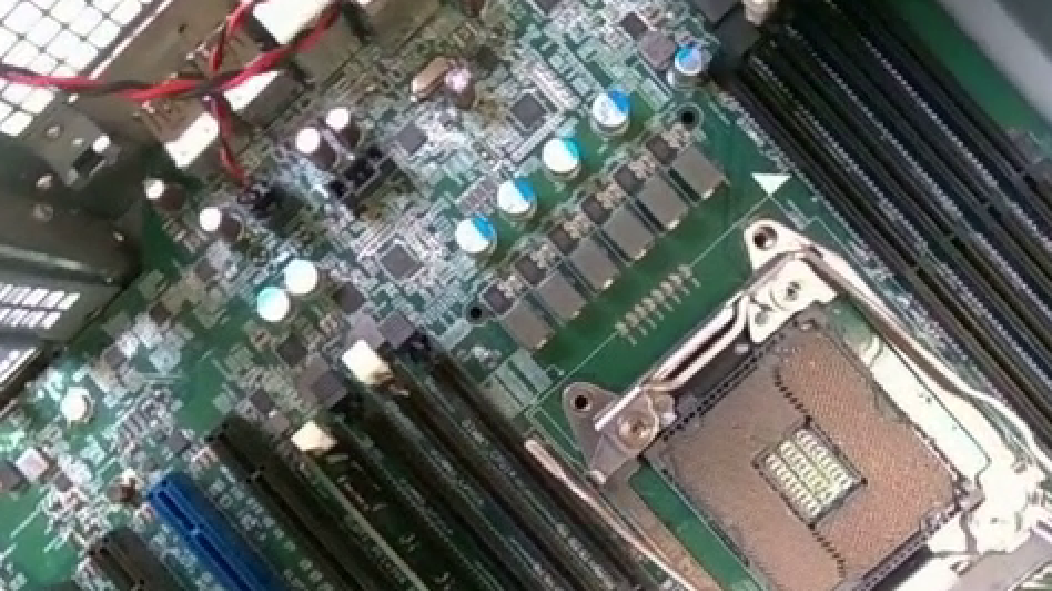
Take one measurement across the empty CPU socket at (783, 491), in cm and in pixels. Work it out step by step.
True span ≈ 7.6 cm
Edges: (688, 581), (929, 354)
Span in the image = √((929 - 688)² + (581 - 354)²) = 331 px
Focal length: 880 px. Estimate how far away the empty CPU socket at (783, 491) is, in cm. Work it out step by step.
Distance = focal length · true span / span in the image = 880 · 7.6 / 331 = 20.2 cm
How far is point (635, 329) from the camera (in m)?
0.20
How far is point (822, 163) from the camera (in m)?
0.19
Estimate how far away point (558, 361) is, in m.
0.20
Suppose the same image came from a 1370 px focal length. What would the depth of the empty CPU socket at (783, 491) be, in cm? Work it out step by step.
Distance = focal length · true span / span in the image = 1370 · 7.6 / 331 = 31.5 cm
